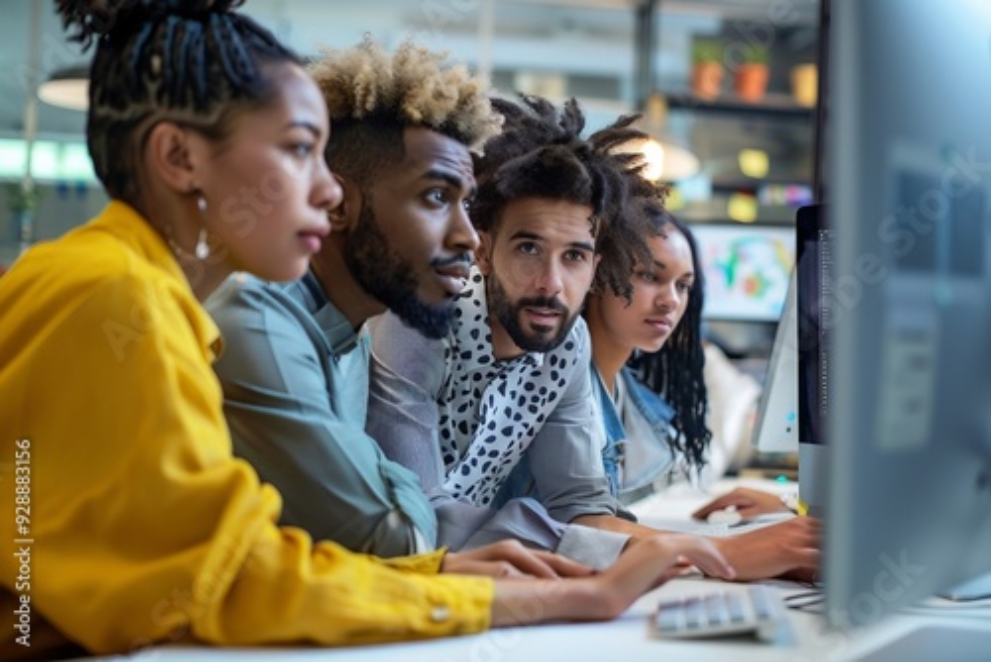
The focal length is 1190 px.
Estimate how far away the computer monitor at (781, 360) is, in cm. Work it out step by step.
Opposite edges: (795, 266), (794, 452)
Physical size ~ 30.5 cm
Size in the image = sqrt((795 - 794)**2 + (452 - 266)**2) = 186 px
Depth = focal length * physical size / size in the image = 1190 * 30.5 / 186 = 195.1 cm
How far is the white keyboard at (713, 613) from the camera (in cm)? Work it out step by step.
Opposite edges: (652, 616), (788, 619)
Physical size ~ 11.5 cm
Size in the image = sqrt((788 - 652)**2 + (619 - 616)**2) = 136 px
Depth = focal length * physical size / size in the image = 1190 * 11.5 / 136 = 100.6 cm
